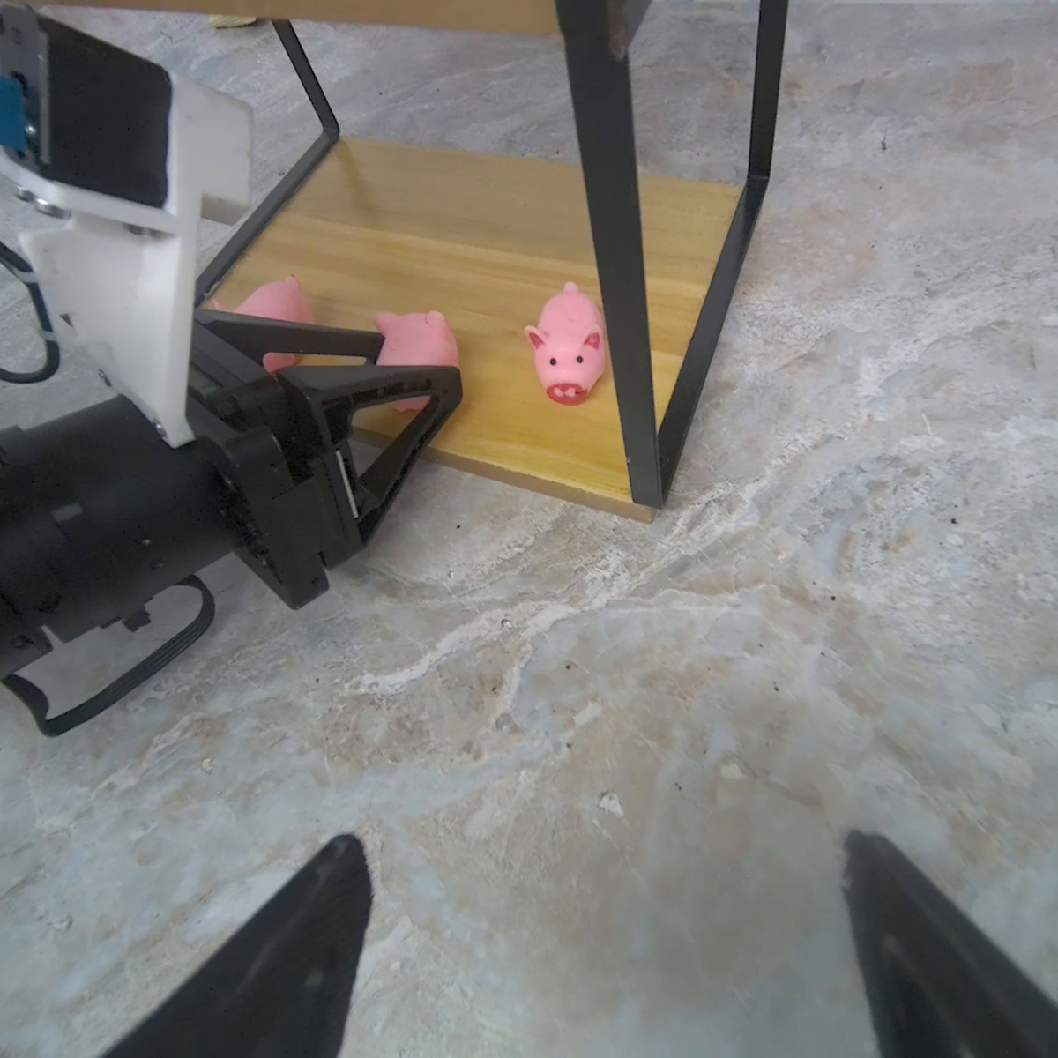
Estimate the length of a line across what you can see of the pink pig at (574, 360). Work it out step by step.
Physical size ≈ 4.6 cm
Endpoints: (555, 295), (585, 398)
Size in the image = √((585 − 555)² + (398 − 295)²) = 107 px
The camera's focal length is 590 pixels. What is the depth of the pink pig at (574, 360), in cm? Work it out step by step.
Distance = focal length × physical size ÷ size in the image = 590 × 4.6 ÷ 107 = 25.4 cm
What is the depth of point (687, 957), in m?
0.18
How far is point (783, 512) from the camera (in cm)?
24.5
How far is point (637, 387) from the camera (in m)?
0.18
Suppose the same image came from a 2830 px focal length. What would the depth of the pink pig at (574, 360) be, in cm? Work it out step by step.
Distance = focal length × physical size ÷ size in the image = 2830 × 4.6 ÷ 107 = 121.7 cm
